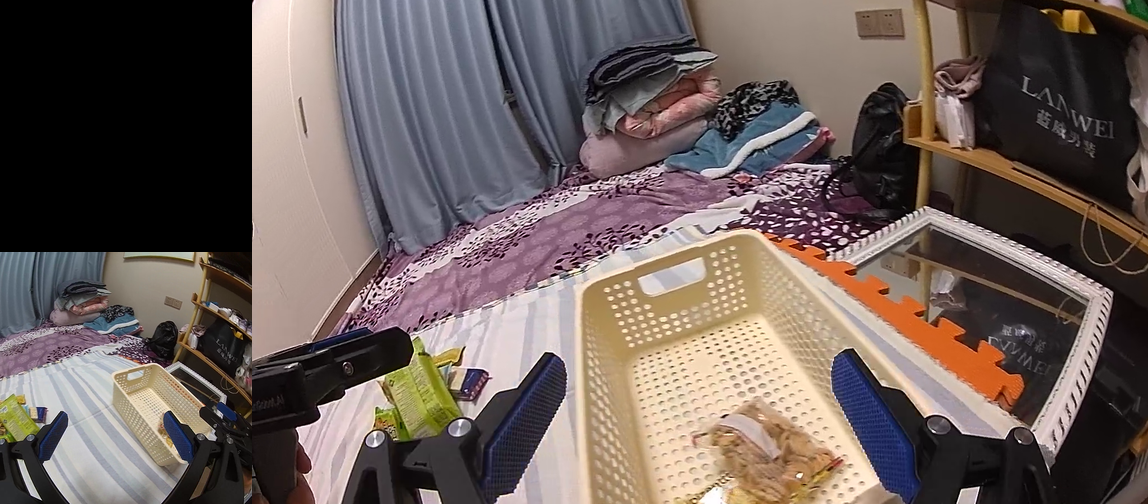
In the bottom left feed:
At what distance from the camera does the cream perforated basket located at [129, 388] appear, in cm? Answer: 39.9 cm
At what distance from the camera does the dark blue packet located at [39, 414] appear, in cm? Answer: 26.3 cm
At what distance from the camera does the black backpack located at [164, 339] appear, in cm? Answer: 87.4 cm
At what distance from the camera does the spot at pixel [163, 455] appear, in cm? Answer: 20.6 cm
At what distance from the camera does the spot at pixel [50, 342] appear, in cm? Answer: 80.5 cm
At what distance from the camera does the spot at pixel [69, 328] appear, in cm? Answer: 110.0 cm
